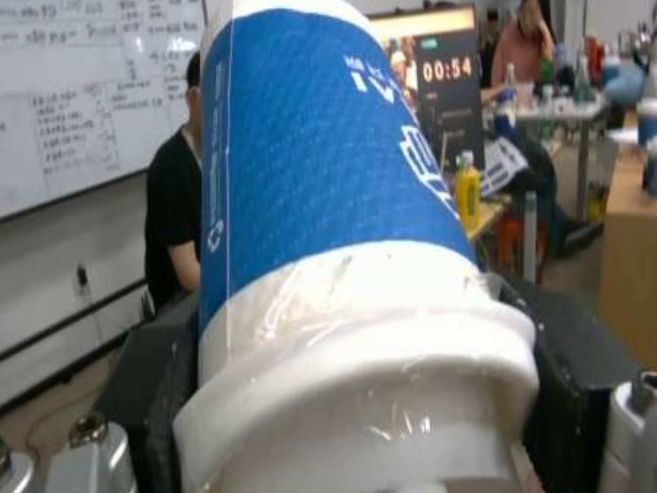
Operator: Could you figure out which of the spot at pixel (x=0, y=31) and the spot at pixel (x=102, y=184) is farther away?
Robot: the spot at pixel (x=102, y=184)
Operator: Could you figure out which of the spot at pixel (x=126, y=91) and the spot at pixel (x=31, y=89) is farther away?
Robot: the spot at pixel (x=126, y=91)
Operator: Could you figure out which of the spot at pixel (x=30, y=19) and the spot at pixel (x=66, y=296) is farther away?
Robot: the spot at pixel (x=66, y=296)
Operator: Is the spot at pixel (x=272, y=22) out past 0.9 ft from the camera? True or false?
Robot: false
Operator: distance the spot at pixel (x=0, y=31) and the spot at pixel (x=102, y=184)
Give it in feet.
Robot: 2 ft
